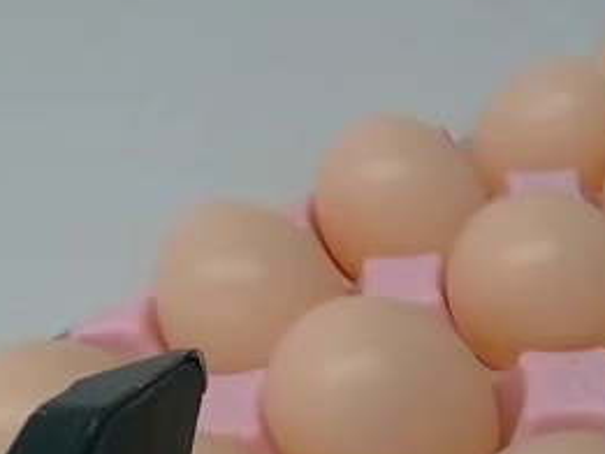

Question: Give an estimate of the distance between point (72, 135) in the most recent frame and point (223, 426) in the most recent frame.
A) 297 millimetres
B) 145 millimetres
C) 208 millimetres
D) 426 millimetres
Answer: C) 208 millimetres

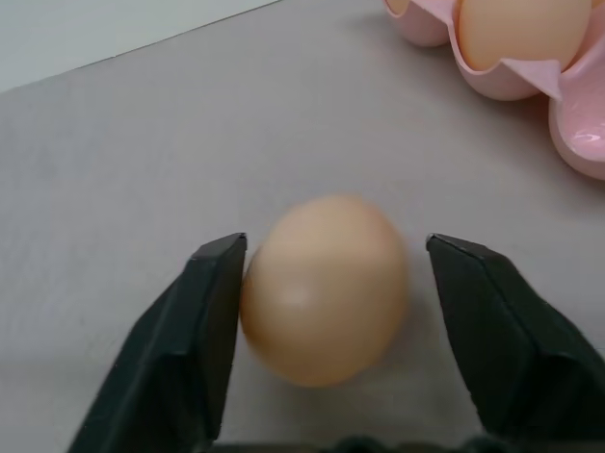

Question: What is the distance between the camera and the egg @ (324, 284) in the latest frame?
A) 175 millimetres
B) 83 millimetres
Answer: B) 83 millimetres

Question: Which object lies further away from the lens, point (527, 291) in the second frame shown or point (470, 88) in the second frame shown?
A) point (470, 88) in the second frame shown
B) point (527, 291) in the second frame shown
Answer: A) point (470, 88) in the second frame shown

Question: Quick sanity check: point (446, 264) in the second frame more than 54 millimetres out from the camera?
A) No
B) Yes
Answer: B) Yes

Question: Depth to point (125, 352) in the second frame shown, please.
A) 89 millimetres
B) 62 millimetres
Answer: B) 62 millimetres

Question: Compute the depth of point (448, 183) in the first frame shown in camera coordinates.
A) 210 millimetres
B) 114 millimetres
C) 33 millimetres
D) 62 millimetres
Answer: A) 210 millimetres

